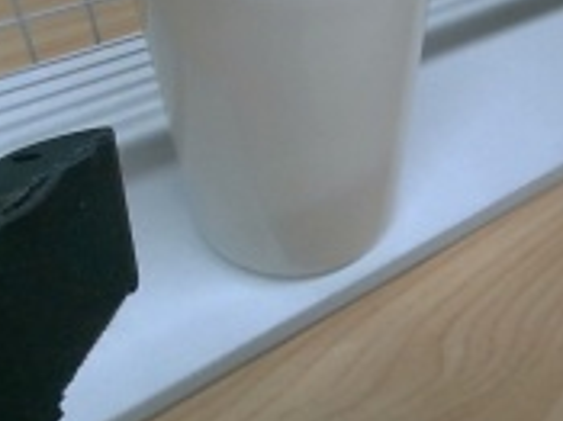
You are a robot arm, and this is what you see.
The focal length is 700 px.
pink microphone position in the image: not in view
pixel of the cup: (284,49)
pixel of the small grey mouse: not in view
